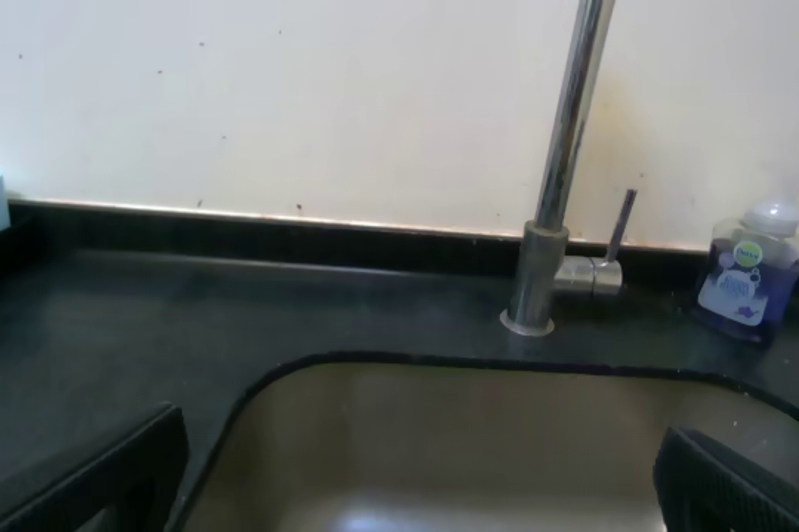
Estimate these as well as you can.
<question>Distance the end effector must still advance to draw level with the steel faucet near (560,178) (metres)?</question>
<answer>Approximately 0.291 metres.</answer>
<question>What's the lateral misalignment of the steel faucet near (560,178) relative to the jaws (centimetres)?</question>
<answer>That's 10.0 centimetres right.</answer>
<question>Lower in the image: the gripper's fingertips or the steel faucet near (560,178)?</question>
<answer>In the image, the gripper's fingertips appear lower than the steel faucet near (560,178).</answer>
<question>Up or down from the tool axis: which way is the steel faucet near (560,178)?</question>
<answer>The gripper should go down.</answer>
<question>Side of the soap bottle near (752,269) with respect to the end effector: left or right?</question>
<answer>I'm going with right.</answer>
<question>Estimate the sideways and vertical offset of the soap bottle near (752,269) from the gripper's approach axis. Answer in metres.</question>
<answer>Shift 0.288 metres right and 0.125 metres down.</answer>
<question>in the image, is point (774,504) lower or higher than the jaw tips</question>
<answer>In the image, point (774,504) appears lower than the jaw tips.</answer>
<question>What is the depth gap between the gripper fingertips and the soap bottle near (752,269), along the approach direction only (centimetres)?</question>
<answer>About 31.3 centimetres, forward only.</answer>
